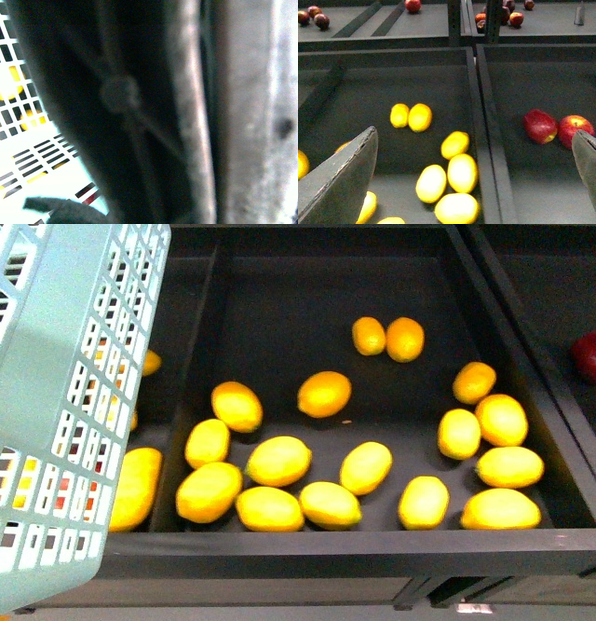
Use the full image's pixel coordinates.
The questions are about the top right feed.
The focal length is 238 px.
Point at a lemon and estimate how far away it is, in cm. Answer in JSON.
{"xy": [430, 182], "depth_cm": 48.5}
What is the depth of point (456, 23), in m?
0.89
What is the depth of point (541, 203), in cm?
48.1
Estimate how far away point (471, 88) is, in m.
0.69
